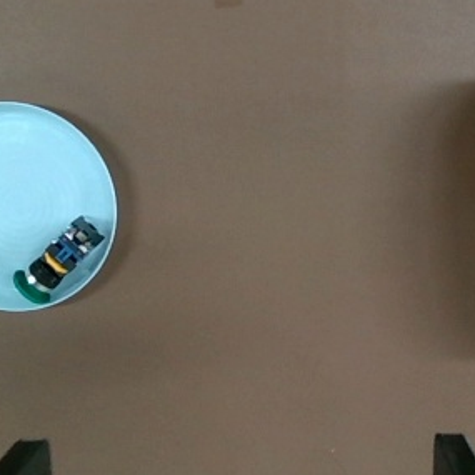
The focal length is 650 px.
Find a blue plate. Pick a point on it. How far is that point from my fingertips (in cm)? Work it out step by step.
Where the fingertips would meet: at (246, 447), depth ~ 16.4 cm
Blue plate: at (5, 172), depth ~ 57.3 cm
Forward = object depth - fingertip depth = 57.3 - 16.4 = 40.9 cm
Right of the fingertips ~ -24.0 cm
Down from the fingertips ~ -9.0 cm
Total distance = sqrt(forward**2 + right**2 + down**2) = sqrt(40.9**2 + (-24.0)**2 + (-9.0)**2) = 48.3 cm
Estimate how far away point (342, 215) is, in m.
0.581
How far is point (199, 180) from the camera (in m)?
0.576
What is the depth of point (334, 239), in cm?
58.4
